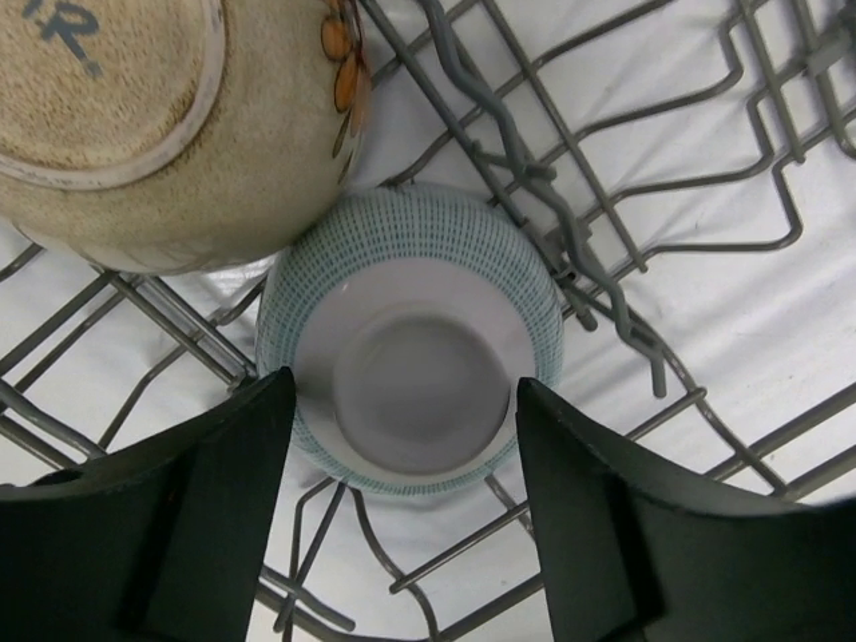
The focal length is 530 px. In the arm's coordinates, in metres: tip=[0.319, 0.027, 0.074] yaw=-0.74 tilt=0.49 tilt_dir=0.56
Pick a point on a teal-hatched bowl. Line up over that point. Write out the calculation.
Teal-hatched bowl: at (408, 336)
Going straight down, the gripper lands at: (405, 386)
Gap right in the image ≈ 0.001 m
Gap up in the image ≈ 0.018 m
Image right, in the arm's axes = (cos(yaw), sin(yaw)) = (cos(-0.74), sin(-0.74)) = (0.738, -0.674)
Image up, in the arm's axes = (-sin(yaw), cos(yaw)) = (0.674, 0.738)
Move = gap right × image right + gap up × image up = 0.001 × (0.738, -0.674) + 0.018 × (0.674, 0.738) = (0.013, 0.013) m
Goal = tip + move = (0.319, 0.027) + (0.013, 0.013) = (0.332, 0.040) m
Length of the move = √(0.013² + 0.013²) = 0.018 m
Lined up already (within 0.02 m)? 0.018 < 0.02, so yes
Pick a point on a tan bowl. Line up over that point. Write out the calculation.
Tan bowl: at (175, 149)
Going straight down, the gripper lands at: (405, 386)
Gap right in the image ≈ -0.046 m
Gap up in the image ≈ 0.067 m
Image right, in the arm's axes = (cos(yaw), sin(yaw)) = (cos(-0.74), sin(-0.74)) = (0.738, -0.674)
Image up, in the arm's axes = (-sin(yaw), cos(yaw)) = (0.674, 0.738)
Move = gap right × image right + gap up × image up = -0.046 × (0.738, -0.674) + 0.067 × (0.674, 0.738) = (0.011, 0.080) m
Goal = tip + move = (0.319, 0.027) + (0.011, 0.080) = (0.330, 0.107) m
Length of the move = √(0.011² + 0.080²) = 0.081 m
Lined up already (within 0.02 m)? 0.081 ≥ 0.02, so no
